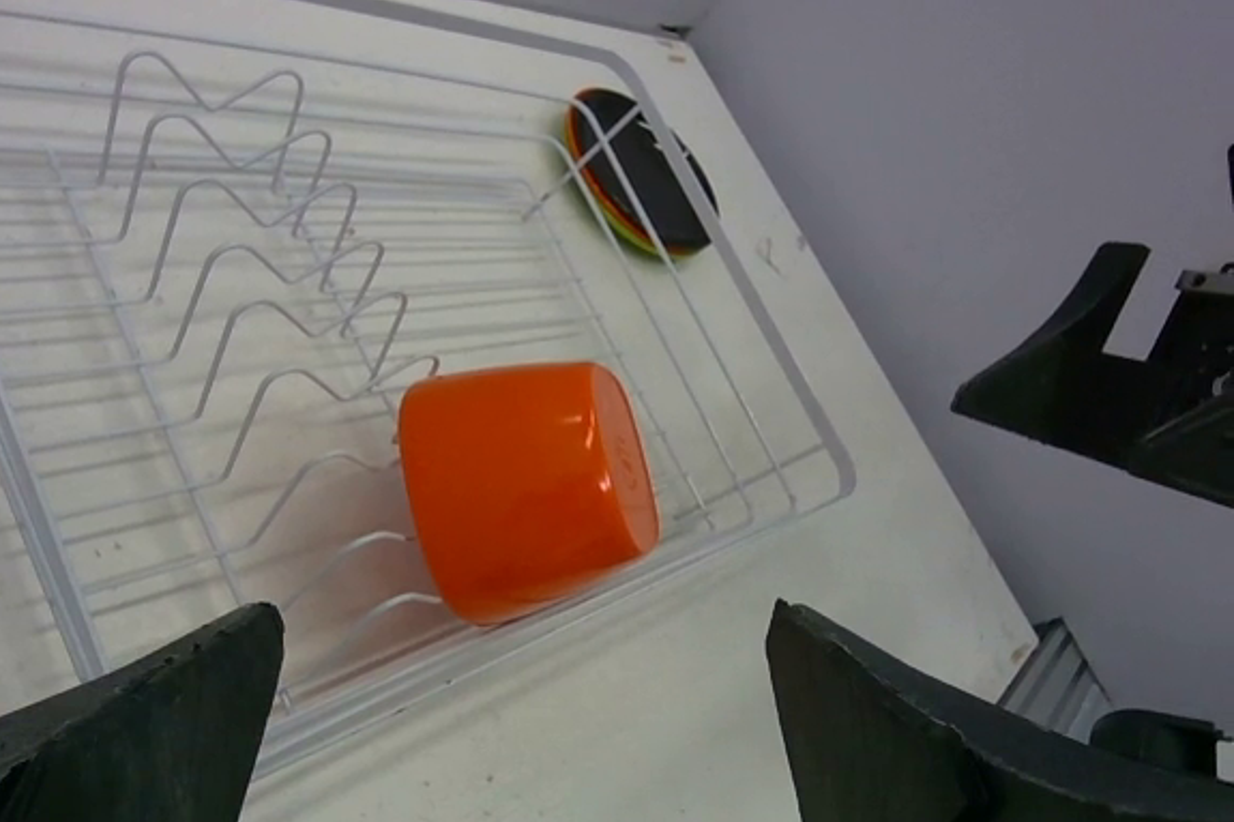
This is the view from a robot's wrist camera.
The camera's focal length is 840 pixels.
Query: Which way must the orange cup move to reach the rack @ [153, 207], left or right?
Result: left
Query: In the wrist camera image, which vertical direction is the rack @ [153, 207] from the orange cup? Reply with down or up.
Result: up
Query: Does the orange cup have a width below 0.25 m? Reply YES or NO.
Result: YES.
